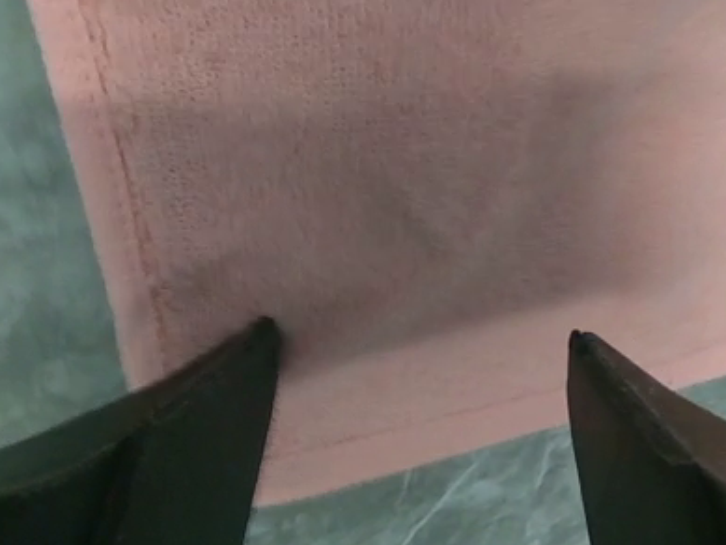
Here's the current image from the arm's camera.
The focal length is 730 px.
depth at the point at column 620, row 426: 99 millimetres
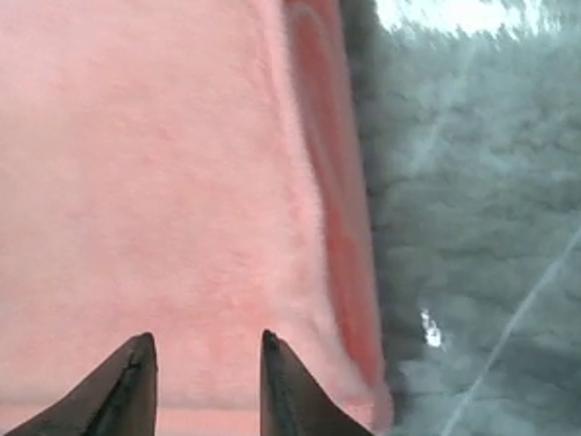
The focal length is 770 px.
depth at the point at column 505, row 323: 183 millimetres
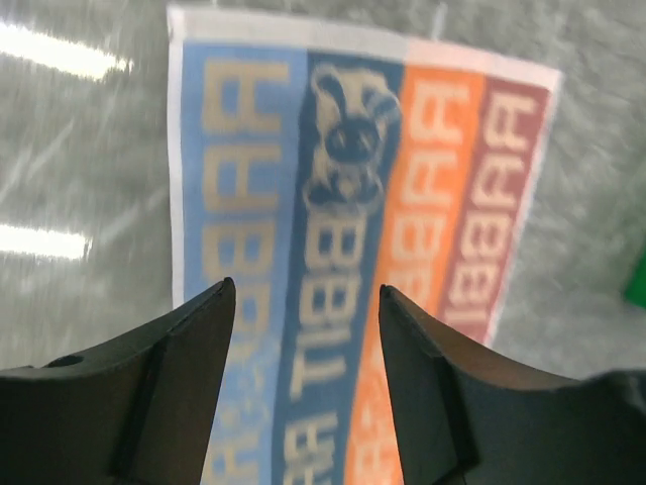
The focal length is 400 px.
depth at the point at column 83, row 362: 74 millimetres
